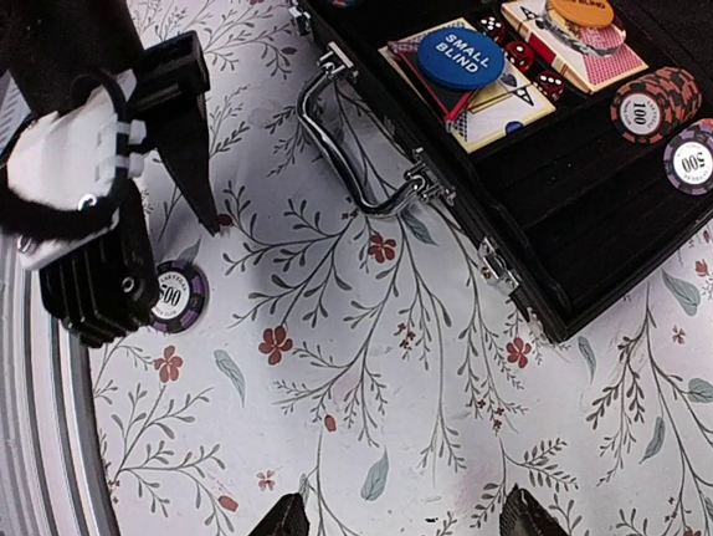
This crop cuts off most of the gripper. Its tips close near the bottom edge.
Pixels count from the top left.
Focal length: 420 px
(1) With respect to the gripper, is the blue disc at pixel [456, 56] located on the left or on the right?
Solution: That's right.
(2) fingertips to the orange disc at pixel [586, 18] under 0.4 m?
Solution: yes
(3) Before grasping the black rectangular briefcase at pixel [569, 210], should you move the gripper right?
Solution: yes
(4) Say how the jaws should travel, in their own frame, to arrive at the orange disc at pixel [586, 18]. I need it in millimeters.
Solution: You'd move 124 mm to the right, 160 mm up and 214 mm forward.
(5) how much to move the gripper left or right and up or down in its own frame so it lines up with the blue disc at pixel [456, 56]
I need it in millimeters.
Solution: To center the blue disc at pixel [456, 56] on the tool axis, the gripper moves 31 mm to the right and 118 mm up.
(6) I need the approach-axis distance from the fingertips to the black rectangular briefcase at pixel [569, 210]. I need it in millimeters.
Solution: Looks like 150 mm.
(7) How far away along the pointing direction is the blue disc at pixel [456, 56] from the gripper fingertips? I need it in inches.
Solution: Estimated 7.0 in.
